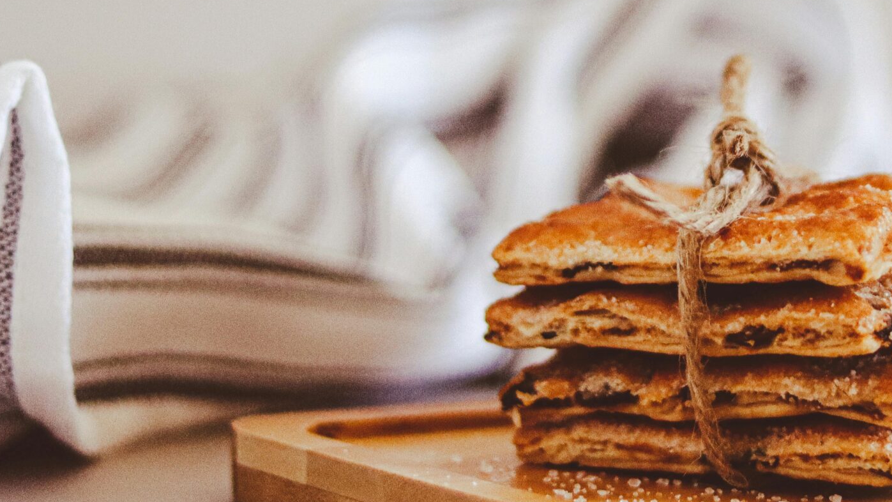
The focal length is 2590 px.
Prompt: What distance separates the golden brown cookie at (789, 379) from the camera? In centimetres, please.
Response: 43.2 centimetres

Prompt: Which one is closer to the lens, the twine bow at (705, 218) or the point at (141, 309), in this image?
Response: the twine bow at (705, 218)

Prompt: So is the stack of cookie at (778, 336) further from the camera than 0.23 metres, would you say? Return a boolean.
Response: true

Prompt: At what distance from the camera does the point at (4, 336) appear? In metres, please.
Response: 0.486 metres

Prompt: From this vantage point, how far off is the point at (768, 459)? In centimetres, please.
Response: 43.5 centimetres

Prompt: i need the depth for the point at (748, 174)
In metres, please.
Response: 0.448 metres

